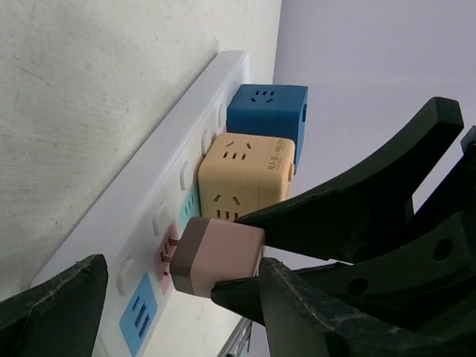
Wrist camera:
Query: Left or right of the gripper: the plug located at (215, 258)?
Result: right
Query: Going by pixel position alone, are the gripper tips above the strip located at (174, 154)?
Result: no
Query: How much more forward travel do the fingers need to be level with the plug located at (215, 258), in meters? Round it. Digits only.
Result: 0.03
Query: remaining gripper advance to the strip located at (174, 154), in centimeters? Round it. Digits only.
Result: 9
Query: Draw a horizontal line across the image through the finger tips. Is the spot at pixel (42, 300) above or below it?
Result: below
